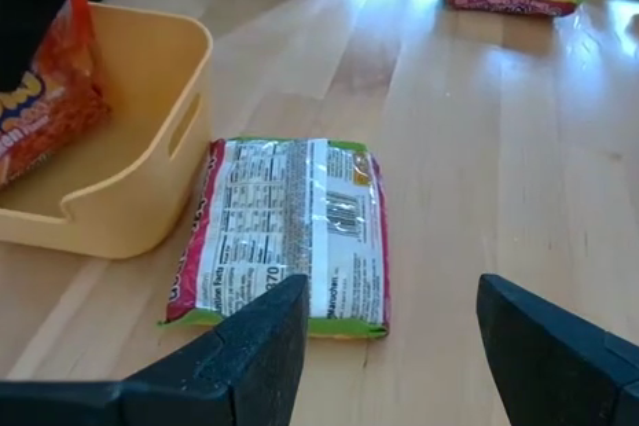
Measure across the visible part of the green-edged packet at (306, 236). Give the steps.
Actual span ≈ 10.6 cm
Endpoints: (192, 227), (387, 243)
Apparent span = sqrt((387 - 192)^2 + (243 - 227)^2) = 196 px
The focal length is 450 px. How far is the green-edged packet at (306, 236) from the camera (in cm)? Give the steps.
Distance from the camera = focal length * actual span / apparent span = 450 * 10.6 / 196 = 24.3 cm
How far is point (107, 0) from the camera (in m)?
0.424
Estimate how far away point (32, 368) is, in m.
0.218
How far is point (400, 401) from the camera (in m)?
0.223
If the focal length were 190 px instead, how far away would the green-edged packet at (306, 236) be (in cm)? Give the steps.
Distance from the camera = focal length * actual span / apparent span = 190 * 10.6 / 196 = 10.3 cm
